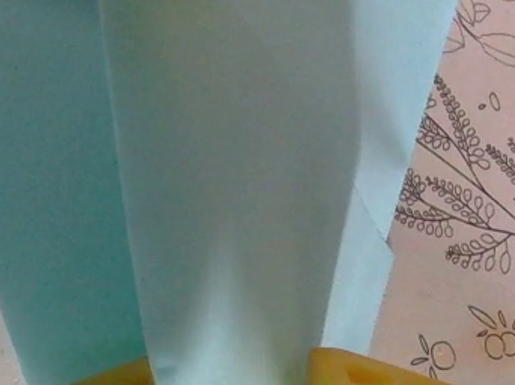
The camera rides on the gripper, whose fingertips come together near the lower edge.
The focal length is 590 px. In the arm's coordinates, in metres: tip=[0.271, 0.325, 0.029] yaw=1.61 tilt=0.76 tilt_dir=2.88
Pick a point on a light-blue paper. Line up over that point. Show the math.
Light-blue paper: pixel (347, 44)
Spot straight below the gripper: (249, 379)
Error right in the picture ≈ 0.023 m
Error up in the picture ≈ 0.063 m
Picture right, in the arm's axes = (cos(yaw), sin(yaw)) = (cos(1.61), sin(1.61)) = (-0.039, 0.999)
Picture up, in the arm's axes = (-sin(yaw), cos(yaw)) = (-0.999, -0.039)
Move = error right · picture right + error up · picture up = 0.023 · (-0.039, 0.999) + 0.063 · (-0.999, -0.039) = (-0.064, 0.021) m
Target = tip + move = (0.271, 0.325) + (-0.064, 0.021) = (0.207, 0.346) m
Length of the move = √((-0.064)² + 0.021²) = 0.067 m
Lined up before the move (within 0.02 m)? 0.067 ≥ 0.02, so no
